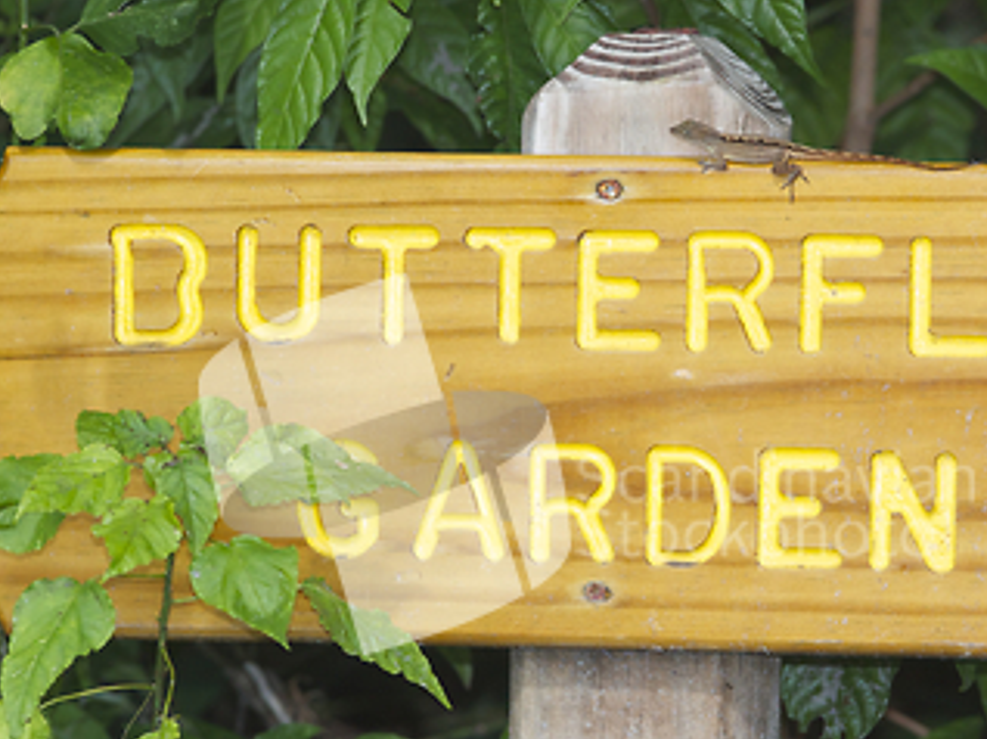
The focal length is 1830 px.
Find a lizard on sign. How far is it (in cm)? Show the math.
Location: (774, 153)
Opposite edges: (671, 131), (963, 166)
Span in the image = sqrt((963 - 671)**2 + (166 - 131)**2) = 294 px
Real span ~ 9.4 cm
Distance = focal length * real span / span in the image = 1830 * 9.4 / 294 = 58.5 cm
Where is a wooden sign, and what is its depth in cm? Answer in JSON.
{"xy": [668, 386], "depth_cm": 57.6}
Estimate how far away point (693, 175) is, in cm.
58.2
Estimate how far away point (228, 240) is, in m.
0.587
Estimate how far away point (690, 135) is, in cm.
59.3
